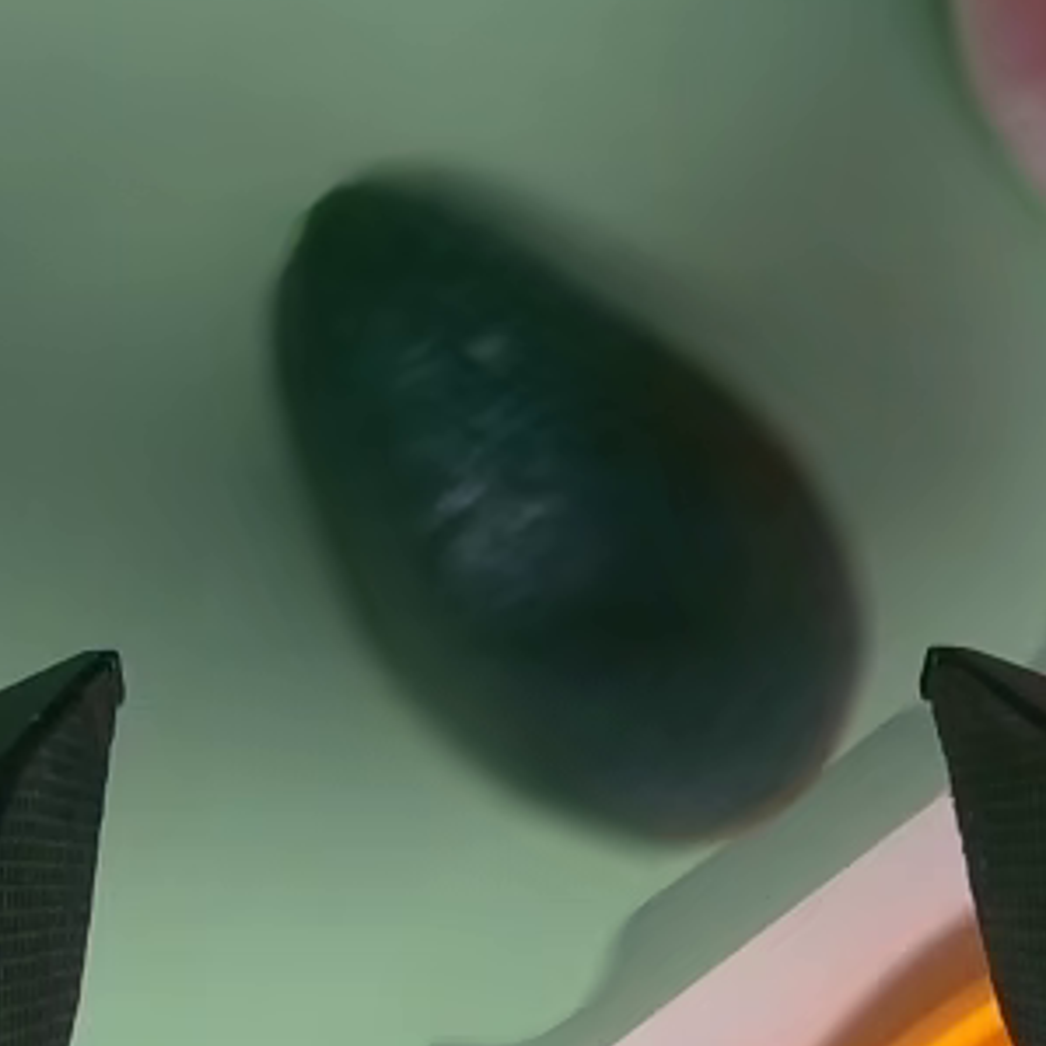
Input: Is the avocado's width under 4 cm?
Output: no
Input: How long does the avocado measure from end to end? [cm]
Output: My estimate is 10.3 cm.
